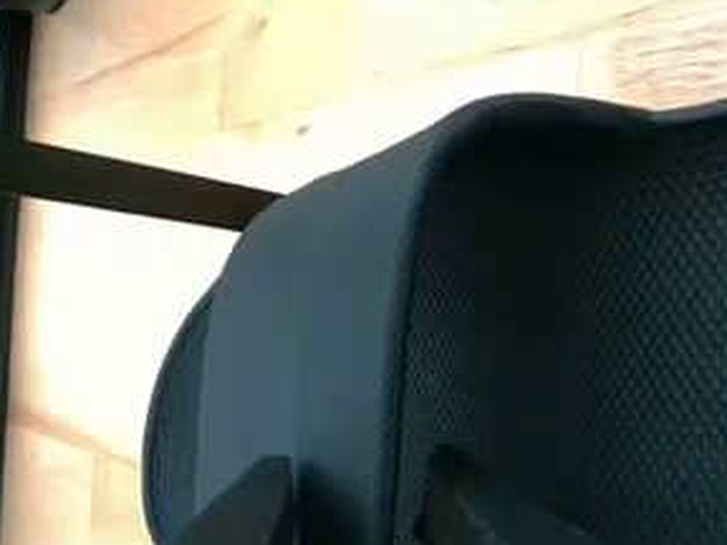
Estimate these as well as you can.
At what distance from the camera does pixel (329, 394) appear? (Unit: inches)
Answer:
Maybe 4.2 in.
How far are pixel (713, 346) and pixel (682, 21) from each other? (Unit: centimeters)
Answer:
Estimated: 9.3 cm.
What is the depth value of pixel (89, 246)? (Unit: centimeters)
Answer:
Depth: 40.1 cm.
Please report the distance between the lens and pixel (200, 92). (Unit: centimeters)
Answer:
About 34.0 cm.
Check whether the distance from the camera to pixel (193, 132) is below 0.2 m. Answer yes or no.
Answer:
no
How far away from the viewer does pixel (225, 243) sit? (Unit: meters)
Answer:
Looks like 0.315 m.
